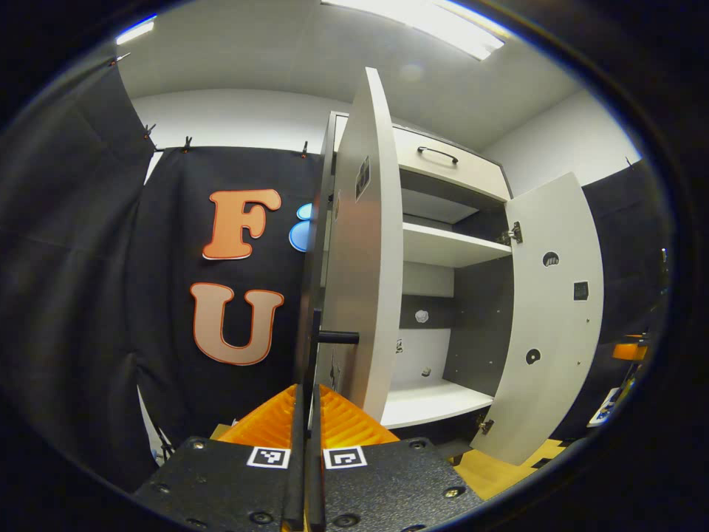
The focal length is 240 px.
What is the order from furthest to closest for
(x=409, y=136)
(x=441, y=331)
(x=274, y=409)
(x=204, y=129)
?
(x=204, y=129) > (x=441, y=331) > (x=409, y=136) > (x=274, y=409)

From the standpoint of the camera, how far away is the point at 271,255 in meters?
0.531

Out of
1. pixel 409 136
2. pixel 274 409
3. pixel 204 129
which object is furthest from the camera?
pixel 204 129

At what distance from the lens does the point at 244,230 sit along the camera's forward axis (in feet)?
1.696

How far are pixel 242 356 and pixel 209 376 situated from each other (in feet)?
0.405

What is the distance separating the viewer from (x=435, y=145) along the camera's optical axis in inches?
10.01

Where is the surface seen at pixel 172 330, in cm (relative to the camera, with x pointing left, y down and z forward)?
(45.3, 19.0, 44.7)

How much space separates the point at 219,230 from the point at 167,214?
0.569 feet

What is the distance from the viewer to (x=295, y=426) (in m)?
0.078

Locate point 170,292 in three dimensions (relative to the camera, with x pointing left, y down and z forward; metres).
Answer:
(0.452, 0.077, 0.455)

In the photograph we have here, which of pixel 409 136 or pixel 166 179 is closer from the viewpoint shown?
pixel 409 136

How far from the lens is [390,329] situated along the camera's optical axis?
11.1 centimetres

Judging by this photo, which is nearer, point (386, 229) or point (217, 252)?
point (386, 229)

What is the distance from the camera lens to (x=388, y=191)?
0.112 metres

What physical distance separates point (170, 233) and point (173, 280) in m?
0.140

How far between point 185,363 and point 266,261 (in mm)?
381

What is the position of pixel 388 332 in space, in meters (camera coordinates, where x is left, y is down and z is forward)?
(-0.018, 0.036, 0.111)

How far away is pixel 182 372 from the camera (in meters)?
0.438

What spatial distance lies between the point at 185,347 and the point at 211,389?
149mm

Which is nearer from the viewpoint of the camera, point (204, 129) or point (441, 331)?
point (441, 331)

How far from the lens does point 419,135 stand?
0.820ft

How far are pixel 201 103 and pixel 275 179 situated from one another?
35.02 inches

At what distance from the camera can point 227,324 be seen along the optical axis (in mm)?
487
